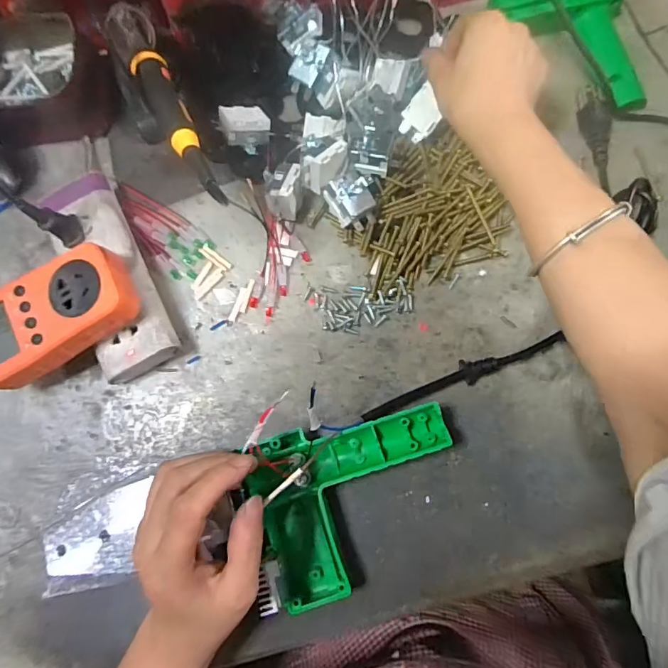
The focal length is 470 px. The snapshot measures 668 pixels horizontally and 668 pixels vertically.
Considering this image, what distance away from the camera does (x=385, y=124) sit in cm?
40.7

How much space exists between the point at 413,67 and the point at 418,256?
0.16 m

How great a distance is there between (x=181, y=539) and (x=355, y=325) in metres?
0.21

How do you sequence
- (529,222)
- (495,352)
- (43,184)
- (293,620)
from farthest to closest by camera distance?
(43,184)
(495,352)
(293,620)
(529,222)

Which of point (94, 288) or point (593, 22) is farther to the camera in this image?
point (593, 22)

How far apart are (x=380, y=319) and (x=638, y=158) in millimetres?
276

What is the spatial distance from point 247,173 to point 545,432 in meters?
0.34

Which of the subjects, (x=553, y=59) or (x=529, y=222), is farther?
(x=553, y=59)

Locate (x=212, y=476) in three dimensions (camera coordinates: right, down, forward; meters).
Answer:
(-0.067, 0.079, 0.260)

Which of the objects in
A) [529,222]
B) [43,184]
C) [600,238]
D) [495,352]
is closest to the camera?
[600,238]

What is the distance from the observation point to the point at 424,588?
1.114 ft

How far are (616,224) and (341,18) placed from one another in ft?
0.90

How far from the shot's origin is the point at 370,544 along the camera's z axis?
0.35 metres

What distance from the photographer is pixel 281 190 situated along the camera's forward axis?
38.0 centimetres

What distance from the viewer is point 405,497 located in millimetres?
361

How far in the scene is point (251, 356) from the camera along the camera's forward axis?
15.37 inches

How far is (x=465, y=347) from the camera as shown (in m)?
0.38

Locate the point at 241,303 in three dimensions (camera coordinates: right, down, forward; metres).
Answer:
(-0.078, -0.026, 0.398)

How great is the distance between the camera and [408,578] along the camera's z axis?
0.34 metres

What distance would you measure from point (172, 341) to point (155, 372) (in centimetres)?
4.2

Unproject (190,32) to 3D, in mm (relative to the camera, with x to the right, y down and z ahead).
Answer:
(-131, -275, 430)

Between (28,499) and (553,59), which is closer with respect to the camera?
(28,499)

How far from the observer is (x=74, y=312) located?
33.7cm
